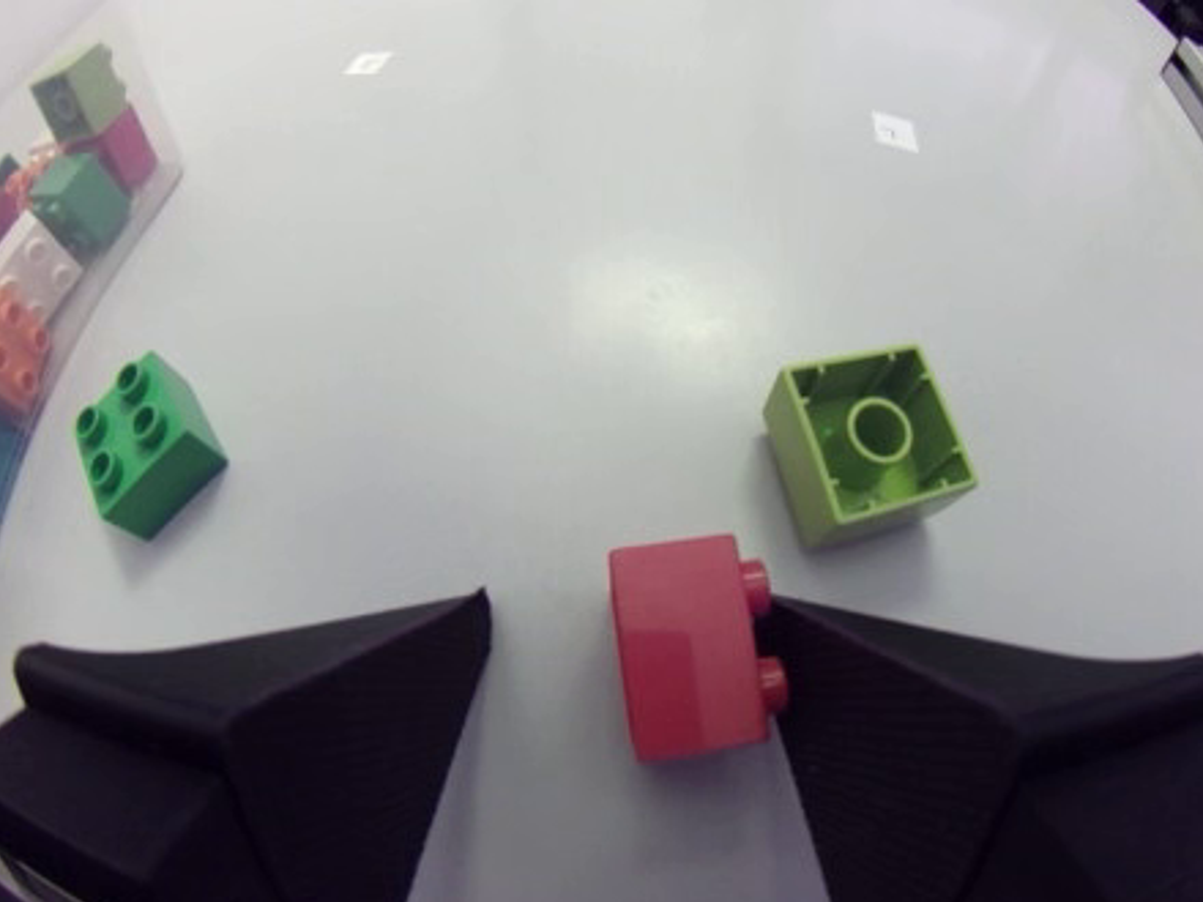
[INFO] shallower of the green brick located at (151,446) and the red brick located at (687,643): the red brick
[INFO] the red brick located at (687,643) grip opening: 1.9 centimetres
